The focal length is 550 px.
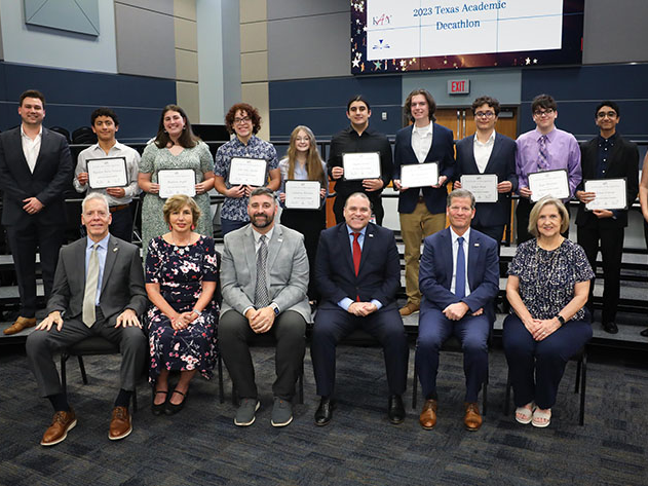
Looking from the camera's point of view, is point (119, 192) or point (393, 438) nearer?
point (393, 438)

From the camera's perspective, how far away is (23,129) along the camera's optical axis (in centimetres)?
364

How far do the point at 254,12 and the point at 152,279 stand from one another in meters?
6.87

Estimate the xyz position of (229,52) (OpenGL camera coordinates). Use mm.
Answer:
(-1551, 3131, -9110)

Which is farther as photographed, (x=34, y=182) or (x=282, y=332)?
(x=34, y=182)

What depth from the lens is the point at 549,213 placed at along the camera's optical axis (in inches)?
110

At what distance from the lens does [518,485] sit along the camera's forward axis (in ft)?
7.40

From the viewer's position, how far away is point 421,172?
3580mm

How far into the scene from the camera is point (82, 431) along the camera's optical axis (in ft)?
9.39

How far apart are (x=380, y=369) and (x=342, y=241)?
0.98 metres

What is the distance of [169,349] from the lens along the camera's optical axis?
9.66 feet

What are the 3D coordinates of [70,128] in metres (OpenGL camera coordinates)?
(-3.43, 1.54, -7.58)

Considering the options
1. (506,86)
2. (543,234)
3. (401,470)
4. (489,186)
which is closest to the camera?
(401,470)

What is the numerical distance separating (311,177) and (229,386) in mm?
1484

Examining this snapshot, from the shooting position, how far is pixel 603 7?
21.5 feet

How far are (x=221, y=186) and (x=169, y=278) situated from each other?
2.97 feet

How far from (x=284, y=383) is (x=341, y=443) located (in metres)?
0.46

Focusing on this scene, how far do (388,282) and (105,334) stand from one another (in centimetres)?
158

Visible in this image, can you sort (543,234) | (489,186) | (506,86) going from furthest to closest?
(506,86)
(489,186)
(543,234)

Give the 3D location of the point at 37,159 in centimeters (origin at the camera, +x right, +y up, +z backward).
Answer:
(-184, 54, -361)

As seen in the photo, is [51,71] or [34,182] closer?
[34,182]

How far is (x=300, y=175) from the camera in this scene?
151 inches

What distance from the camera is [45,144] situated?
363 centimetres
